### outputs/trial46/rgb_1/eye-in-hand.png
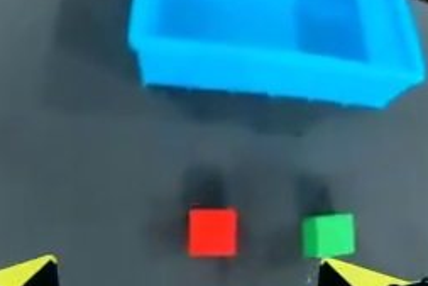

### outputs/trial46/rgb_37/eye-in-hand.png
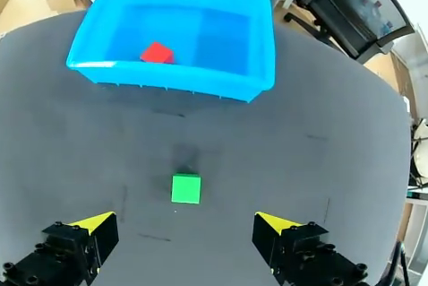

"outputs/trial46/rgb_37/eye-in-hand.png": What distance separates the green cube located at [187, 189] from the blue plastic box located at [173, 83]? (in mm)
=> It's about 118 millimeters.
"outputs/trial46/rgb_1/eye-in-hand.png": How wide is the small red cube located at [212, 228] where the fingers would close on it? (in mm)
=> Roughly 33 millimeters.
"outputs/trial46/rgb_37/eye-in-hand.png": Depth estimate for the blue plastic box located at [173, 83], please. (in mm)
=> Around 204 millimeters.
